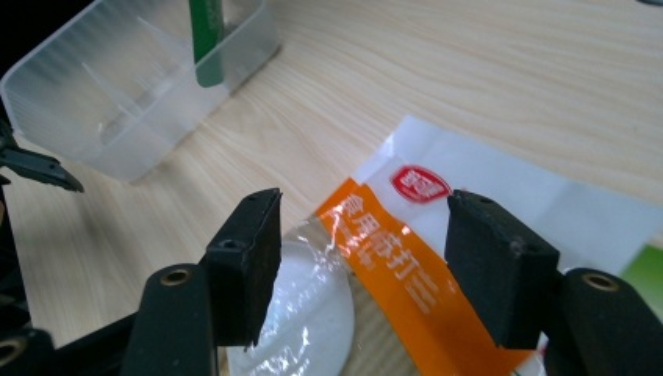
I'd like the distance from the camera to the surface at (240, 57). No need to be exact. Tell me briefly.
Somewhere near 32 centimetres.
I'd like the distance from the camera to the surface at (613, 165). No need to be exact. Tell me briefly.
Somewhere near 20 centimetres.
I'd like the distance from the camera to the surface at (224, 166). No need to be exact. Tell me briefly.
Somewhere near 30 centimetres.
I'd like the distance from the camera to the surface at (432, 273). No need to be exact. Tell me briefly.
Somewhere near 15 centimetres.
I'd like the distance from the camera to the surface at (247, 253). No need to be exact. Tell me briefly.
Somewhere near 7 centimetres.
